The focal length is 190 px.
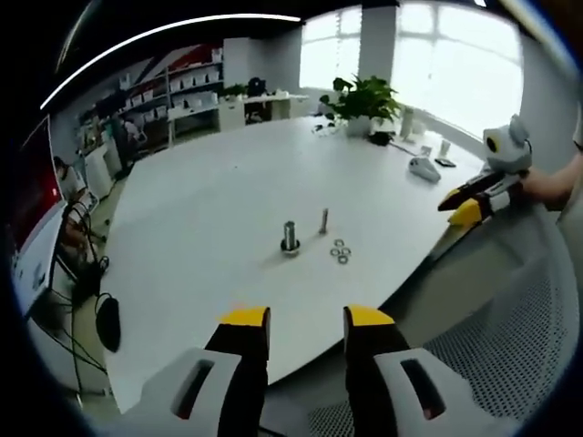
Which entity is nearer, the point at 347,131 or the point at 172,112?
the point at 347,131

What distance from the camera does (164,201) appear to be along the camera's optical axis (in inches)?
18.55

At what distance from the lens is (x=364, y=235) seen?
393mm

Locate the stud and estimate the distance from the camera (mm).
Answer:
(323, 220), 371 mm

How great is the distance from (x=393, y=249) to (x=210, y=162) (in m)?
0.684

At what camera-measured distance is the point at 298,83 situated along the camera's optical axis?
3518 millimetres

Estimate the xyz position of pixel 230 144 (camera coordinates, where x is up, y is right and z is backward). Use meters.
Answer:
(0.368, -0.345, -0.818)

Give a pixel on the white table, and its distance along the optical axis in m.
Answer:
[228, 191], 0.506 m

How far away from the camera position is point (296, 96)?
120.70 inches

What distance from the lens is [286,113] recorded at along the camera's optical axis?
3.171 metres

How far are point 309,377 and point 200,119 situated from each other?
209.22 inches

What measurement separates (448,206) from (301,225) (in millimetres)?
289

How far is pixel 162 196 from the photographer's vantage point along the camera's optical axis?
49.4 cm

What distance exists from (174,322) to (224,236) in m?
0.206

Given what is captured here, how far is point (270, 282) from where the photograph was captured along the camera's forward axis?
30.6cm

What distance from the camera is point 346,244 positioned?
1.226ft

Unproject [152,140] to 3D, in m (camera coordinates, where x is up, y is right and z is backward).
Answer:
(1.986, -3.692, -3.322)

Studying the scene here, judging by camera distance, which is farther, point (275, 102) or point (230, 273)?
point (275, 102)

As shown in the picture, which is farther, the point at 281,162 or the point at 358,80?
the point at 358,80
